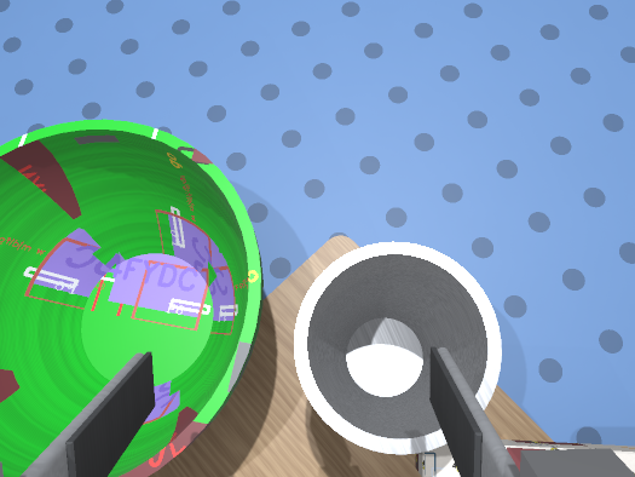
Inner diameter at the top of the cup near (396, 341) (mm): 65
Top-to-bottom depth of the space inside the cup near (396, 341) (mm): 94
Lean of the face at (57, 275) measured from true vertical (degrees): 34
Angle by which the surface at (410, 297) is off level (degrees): 81
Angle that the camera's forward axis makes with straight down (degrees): 17
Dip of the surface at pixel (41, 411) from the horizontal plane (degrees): 60
